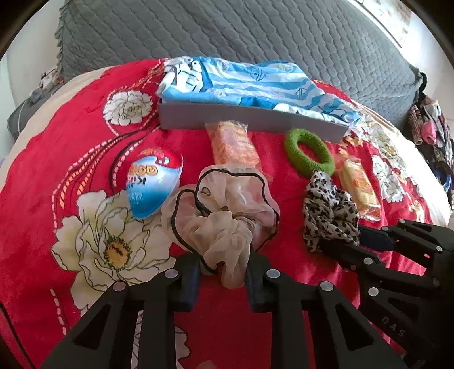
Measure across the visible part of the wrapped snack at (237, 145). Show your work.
Physical size ≈ 4.4 cm
Edge pixels: (212, 152), (252, 142)
Size in the image = √((252 - 212)² + (152 - 142)²) = 41 px
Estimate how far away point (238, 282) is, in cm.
9.0
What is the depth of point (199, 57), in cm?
30.3
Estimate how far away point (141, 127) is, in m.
0.215
